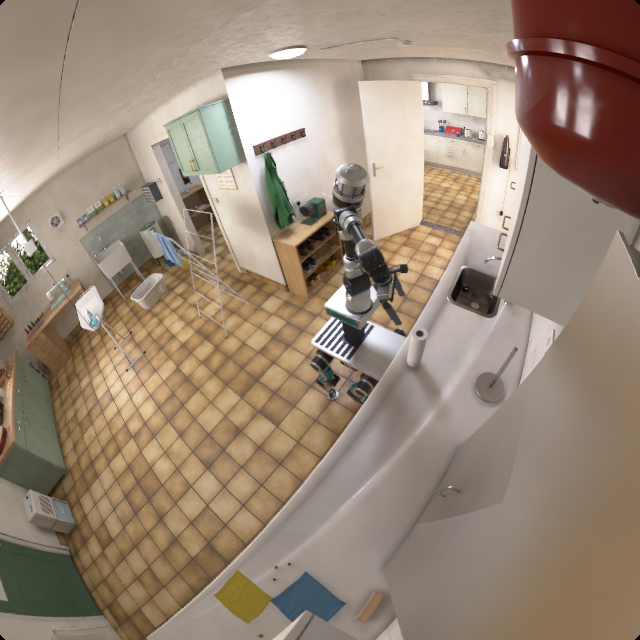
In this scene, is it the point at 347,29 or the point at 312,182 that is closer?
the point at 347,29

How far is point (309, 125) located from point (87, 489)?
463.4 cm

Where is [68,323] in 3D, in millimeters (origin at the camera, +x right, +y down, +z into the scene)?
(-4535, 63, 3382)

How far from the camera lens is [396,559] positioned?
661 millimetres

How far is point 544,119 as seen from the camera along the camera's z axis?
0.169 meters

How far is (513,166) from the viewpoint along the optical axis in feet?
7.519

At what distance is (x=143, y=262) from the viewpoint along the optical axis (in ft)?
14.234

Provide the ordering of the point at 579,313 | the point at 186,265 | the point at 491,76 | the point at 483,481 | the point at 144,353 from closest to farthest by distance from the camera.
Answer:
the point at 579,313 → the point at 483,481 → the point at 491,76 → the point at 144,353 → the point at 186,265

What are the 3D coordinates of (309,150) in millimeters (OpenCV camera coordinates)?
(-113, -1823, 2516)

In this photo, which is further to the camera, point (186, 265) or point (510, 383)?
point (186, 265)

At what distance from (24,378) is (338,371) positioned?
4.424 meters

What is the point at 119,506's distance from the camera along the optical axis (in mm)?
1655

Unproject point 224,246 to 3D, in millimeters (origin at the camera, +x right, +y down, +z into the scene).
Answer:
(-1618, -1246, 4276)

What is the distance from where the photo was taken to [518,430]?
0.420 metres

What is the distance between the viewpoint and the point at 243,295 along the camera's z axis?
3.311 m

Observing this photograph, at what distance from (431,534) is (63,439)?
13.630 ft

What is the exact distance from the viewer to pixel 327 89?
2257 mm

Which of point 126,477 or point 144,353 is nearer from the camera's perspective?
point 126,477

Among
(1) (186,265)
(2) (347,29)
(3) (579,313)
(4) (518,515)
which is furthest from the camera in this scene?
(1) (186,265)

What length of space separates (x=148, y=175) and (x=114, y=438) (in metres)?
4.010

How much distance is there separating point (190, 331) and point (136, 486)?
1.908 metres

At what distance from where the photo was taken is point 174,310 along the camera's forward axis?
3.378 meters

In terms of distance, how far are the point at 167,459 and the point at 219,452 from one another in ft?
1.879
